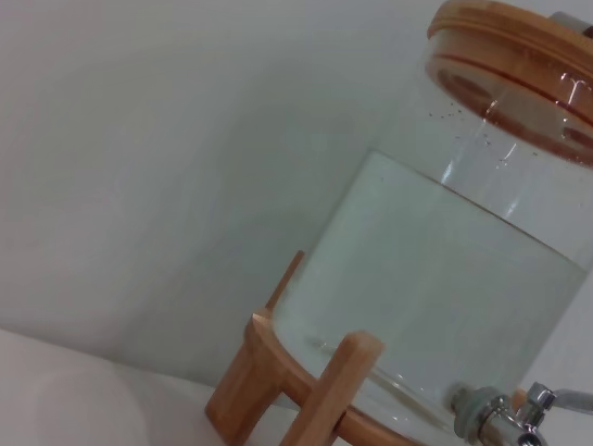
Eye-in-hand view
pixel of the wooden lid:
(545,62)
the spot at (438,62) → the spot at (539,196) length:
9.0 cm
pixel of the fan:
fan not found
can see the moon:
no
the faucet distance from lens:
33.3 cm
